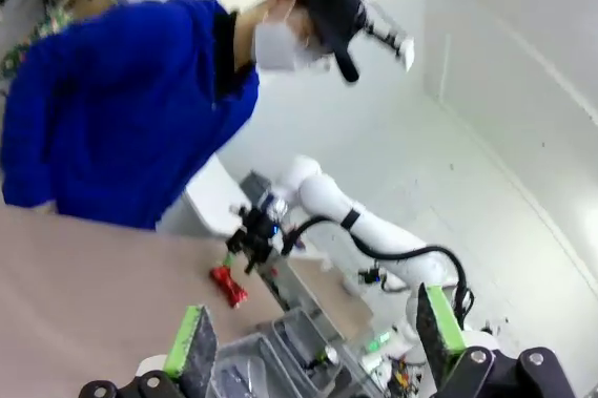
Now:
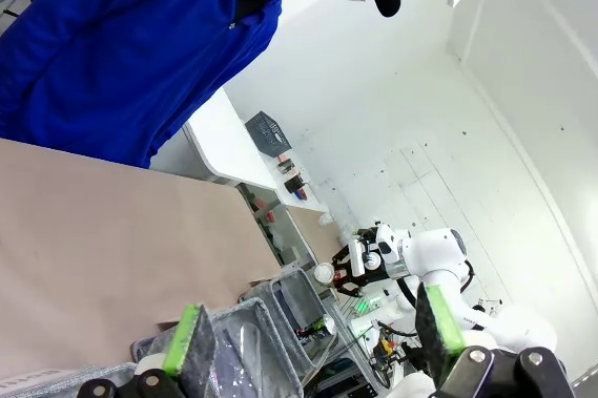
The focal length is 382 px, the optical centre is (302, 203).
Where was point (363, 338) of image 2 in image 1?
[375, 373]
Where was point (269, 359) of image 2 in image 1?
[277, 391]
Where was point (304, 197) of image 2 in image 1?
[303, 248]
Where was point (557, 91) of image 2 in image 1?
[532, 110]
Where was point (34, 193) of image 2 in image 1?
[57, 254]
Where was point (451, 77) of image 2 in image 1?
[432, 113]
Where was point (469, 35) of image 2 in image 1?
[442, 70]
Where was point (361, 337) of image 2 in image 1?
[373, 373]
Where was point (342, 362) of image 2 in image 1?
out of view
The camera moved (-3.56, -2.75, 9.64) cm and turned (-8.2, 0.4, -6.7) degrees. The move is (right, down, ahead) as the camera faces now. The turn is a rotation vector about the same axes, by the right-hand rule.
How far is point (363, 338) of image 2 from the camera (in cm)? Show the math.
In image 1: (375, 373)
Lens distortion: too large to triangulate
Depth by eye ~ 208.3 cm
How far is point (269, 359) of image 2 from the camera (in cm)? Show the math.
In image 1: (277, 391)
Lens distortion: too large to triangulate
Depth by eye ~ 71.2 cm
